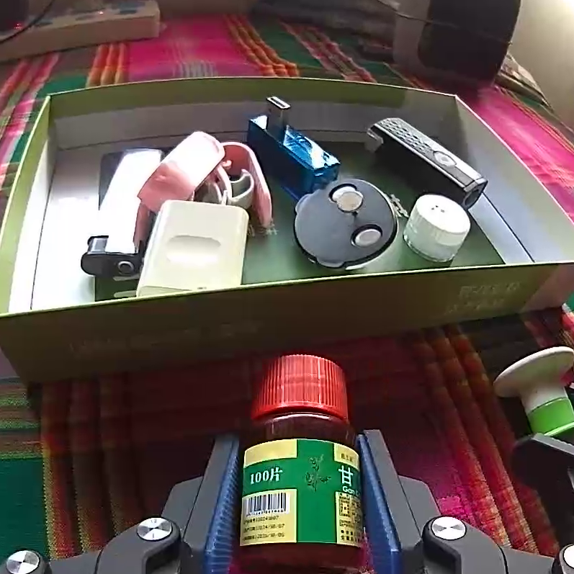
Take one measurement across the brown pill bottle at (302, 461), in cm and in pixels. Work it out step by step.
Physical span: about 2.8 cm
Edge pixels: (243, 461), (359, 461)
Apparent span = 359 - 243 = 116 px
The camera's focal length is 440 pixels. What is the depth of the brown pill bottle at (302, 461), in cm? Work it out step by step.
Depth = focal length * physical span / apparent span = 440 * 2.8 / 116 = 10.6 cm
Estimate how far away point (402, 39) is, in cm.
33.3
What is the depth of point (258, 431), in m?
0.11
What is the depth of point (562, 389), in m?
0.13
